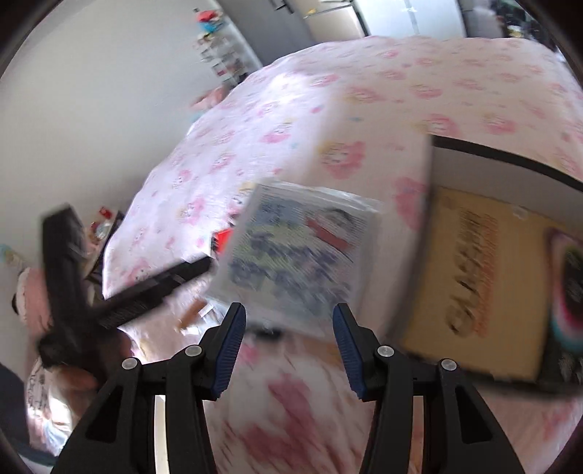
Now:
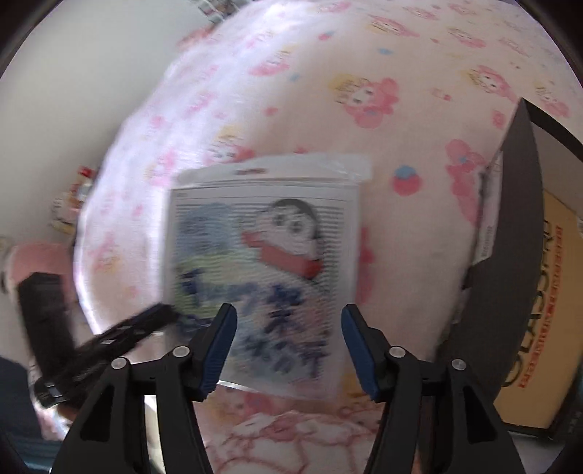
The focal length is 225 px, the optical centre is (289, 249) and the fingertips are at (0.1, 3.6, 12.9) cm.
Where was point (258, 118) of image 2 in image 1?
[268, 176]
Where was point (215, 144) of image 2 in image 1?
[237, 194]
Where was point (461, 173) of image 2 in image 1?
[406, 199]
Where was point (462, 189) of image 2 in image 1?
[406, 209]
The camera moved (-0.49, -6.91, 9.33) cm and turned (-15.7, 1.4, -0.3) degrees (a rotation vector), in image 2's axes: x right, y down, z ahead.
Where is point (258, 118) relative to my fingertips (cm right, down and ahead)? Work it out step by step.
Same point in image 1: (268, 176)
Lens distortion: too large to triangulate
Depth ≈ 26.7 cm
Right of the camera ≈ -4.3 cm
Down from the camera ≈ -17.8 cm
From the fingertips = (right, down, depth) - fingertips = (-4.3, -17.8, 26.7) - (0.1, 3.6, 12.9) = (-4.4, -21.4, 13.8) cm
Between the fingers? no
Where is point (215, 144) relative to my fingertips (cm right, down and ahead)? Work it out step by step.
Same point in image 1: (237, 194)
Lens distortion: too large to triangulate
Depth ≈ 28.9 cm
Right of the camera ≈ -10.7 cm
Down from the camera ≈ -15.2 cm
From the fingertips = (right, down, depth) - fingertips = (-10.7, -15.2, 28.9) - (0.1, 3.6, 12.9) = (-10.8, -18.8, 16.0) cm
Between the fingers? no
